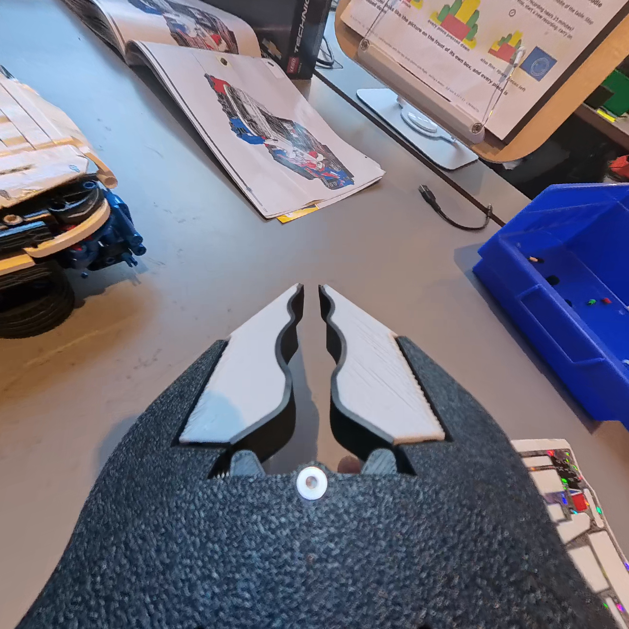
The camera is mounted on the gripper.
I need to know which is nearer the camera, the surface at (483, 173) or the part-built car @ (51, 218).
The nearer one is the part-built car @ (51, 218).
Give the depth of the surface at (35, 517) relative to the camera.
Maybe 11 cm.
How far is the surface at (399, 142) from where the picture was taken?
Its depth is about 43 cm.
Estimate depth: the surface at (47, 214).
The surface at (47, 214) sits about 12 cm away.
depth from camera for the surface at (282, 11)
It's about 35 cm away.
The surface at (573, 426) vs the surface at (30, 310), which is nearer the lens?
That's the surface at (30, 310).
